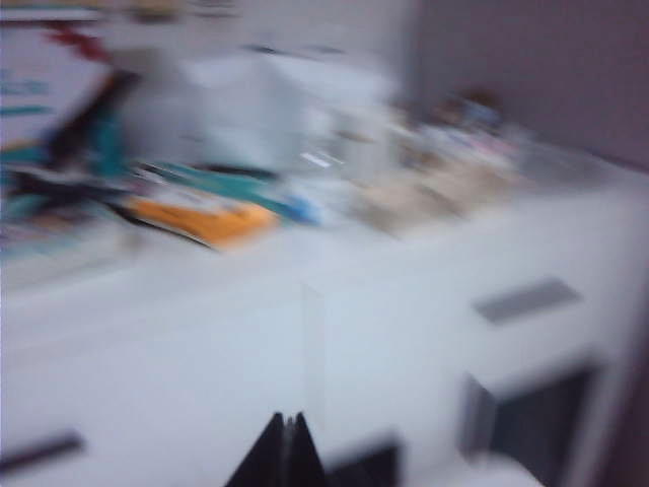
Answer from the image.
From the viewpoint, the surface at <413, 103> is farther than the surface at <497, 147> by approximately 46.3 cm.
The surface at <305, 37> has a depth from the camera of 102.2 cm.
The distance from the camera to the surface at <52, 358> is 38.1 cm.
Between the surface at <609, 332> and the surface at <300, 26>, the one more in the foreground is the surface at <609, 332>.
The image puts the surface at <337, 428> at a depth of 56.5 cm.
